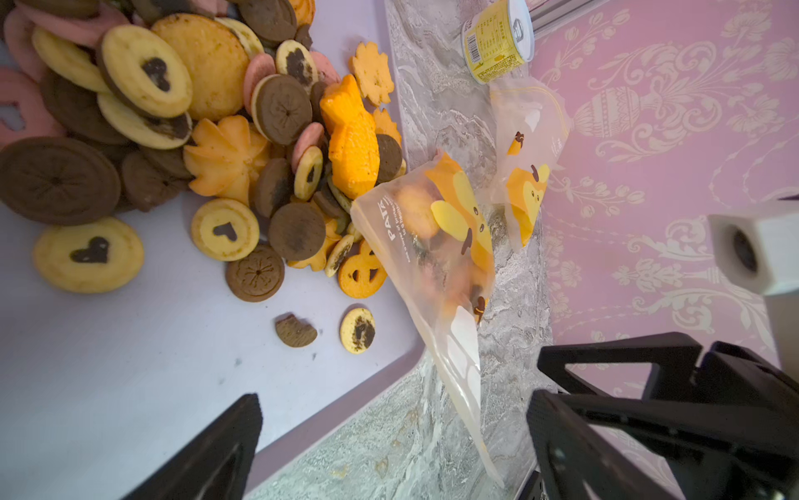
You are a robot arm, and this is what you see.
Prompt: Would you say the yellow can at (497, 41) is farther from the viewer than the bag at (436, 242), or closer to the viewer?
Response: farther

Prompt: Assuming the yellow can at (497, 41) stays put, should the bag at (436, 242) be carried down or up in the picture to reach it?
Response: up

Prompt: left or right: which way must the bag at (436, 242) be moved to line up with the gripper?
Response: left

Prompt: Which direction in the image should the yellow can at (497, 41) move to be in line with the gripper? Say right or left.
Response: left

